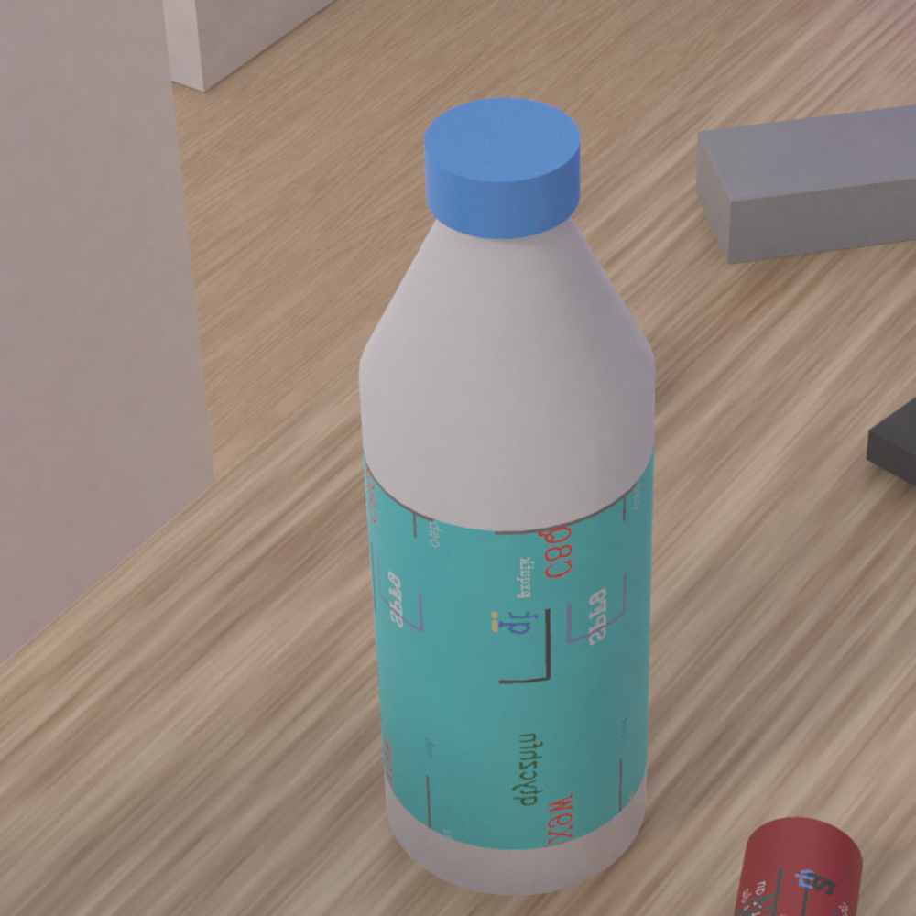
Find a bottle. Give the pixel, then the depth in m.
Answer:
(510, 519), 0.542 m

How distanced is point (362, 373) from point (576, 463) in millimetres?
49

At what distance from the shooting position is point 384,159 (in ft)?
7.87

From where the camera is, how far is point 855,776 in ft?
2.09

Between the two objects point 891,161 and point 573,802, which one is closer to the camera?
point 573,802

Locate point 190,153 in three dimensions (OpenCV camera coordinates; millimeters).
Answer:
(-238, -270, 2417)

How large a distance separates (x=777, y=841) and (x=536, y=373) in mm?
128

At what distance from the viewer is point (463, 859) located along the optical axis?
1.996 ft

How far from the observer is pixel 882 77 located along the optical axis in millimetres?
879

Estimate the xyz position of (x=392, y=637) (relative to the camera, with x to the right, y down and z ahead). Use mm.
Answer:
(-14, 38, 581)

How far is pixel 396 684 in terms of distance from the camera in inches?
23.21

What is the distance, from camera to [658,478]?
72.5cm

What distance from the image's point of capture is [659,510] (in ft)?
2.34

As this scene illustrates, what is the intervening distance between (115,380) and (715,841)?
704 millimetres

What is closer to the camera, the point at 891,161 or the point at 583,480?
the point at 583,480

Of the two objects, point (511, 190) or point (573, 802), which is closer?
point (511, 190)

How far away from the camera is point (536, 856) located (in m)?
0.60

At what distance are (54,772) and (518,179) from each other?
0.704ft
